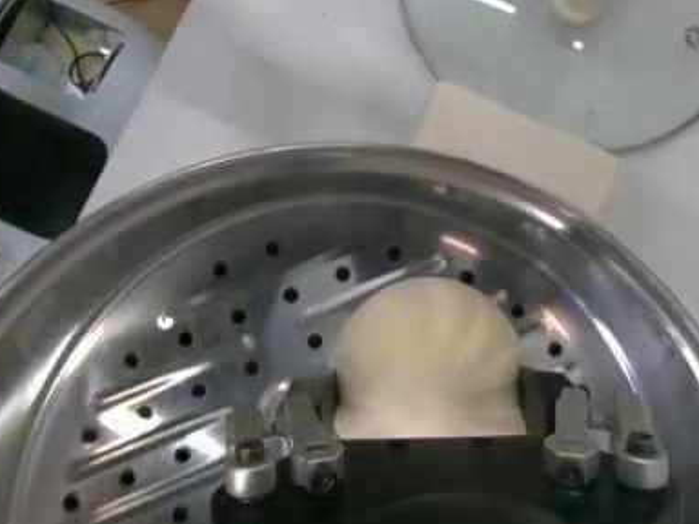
which one closer to camera, the surface at <190, 86> or the surface at <84, 448>?
[1] the surface at <84, 448>
[2] the surface at <190, 86>
1
which one closer to camera, the surface at <272, 206> or the surface at <148, 110>?
[1] the surface at <272, 206>
[2] the surface at <148, 110>
1
which one closer to camera, the surface at <253, 6> or the surface at <310, 186>?
[1] the surface at <310, 186>
[2] the surface at <253, 6>
1
Are the camera and the surface at <488, 46> separated by more than 34 inches?
[1] No
[2] Yes
1
The surface at <190, 86> is how far from the surface at <148, 110>?
[1] 2.4 inches
[2] 1.3 inches
2
I need the actual distance from the surface at <253, 6> to the surface at <488, 46>, not the on-screen one.
[1] 3.5 inches
[2] 12.9 inches
[3] 1.8 inches
[4] 6.7 inches
4
